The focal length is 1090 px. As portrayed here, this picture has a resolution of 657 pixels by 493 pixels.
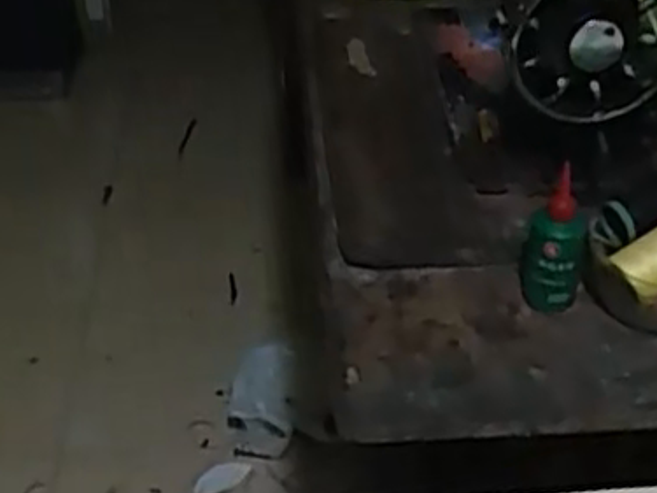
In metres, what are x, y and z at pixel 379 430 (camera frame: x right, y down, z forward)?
(0.035, 0.127, 0.761)

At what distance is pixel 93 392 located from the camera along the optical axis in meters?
1.797

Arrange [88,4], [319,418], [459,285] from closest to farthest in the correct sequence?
[459,285] → [319,418] → [88,4]

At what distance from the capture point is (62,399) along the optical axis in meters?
1.795

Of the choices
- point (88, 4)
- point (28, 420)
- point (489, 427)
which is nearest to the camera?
point (489, 427)

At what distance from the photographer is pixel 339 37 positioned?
3.746 ft

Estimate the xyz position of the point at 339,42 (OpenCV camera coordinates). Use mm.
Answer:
(11, -214, 1136)

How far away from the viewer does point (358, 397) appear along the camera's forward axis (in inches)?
30.63

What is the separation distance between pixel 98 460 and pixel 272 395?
0.979ft

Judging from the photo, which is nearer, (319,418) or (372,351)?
(372,351)

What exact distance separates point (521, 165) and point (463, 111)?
9.2 cm

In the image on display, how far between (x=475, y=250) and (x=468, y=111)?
18.3cm

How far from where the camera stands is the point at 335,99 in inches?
42.96

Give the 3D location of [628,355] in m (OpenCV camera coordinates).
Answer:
(0.219, 0.079, 0.793)

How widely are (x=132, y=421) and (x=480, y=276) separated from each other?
1.037 metres

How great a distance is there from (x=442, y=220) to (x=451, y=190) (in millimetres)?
35

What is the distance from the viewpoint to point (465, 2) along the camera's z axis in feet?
3.960

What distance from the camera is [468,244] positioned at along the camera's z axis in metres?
0.878

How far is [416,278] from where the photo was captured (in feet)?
2.844

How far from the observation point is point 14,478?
1681 mm

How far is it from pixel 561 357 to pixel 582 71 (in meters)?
0.223

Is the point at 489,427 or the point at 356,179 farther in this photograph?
the point at 356,179

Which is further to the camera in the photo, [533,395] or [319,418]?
[319,418]
